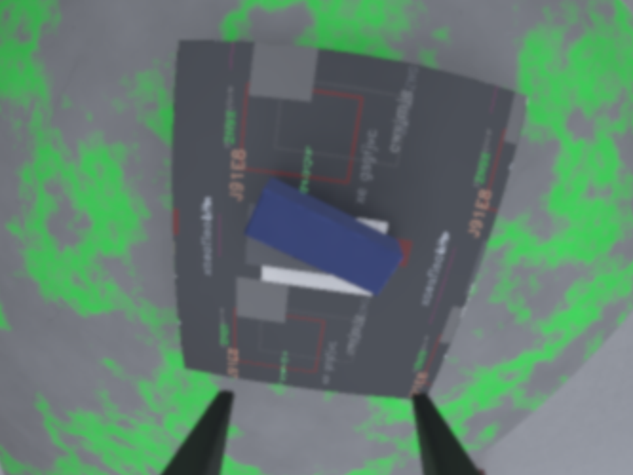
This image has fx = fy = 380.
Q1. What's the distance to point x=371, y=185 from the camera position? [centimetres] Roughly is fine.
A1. 19 centimetres

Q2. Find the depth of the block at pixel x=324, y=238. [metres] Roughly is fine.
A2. 0.18 metres

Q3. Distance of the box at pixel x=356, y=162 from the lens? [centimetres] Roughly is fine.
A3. 19 centimetres

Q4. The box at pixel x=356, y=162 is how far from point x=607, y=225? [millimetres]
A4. 185 millimetres

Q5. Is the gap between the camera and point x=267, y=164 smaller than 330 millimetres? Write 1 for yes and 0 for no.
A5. 1

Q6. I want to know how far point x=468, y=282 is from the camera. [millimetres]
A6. 213 millimetres

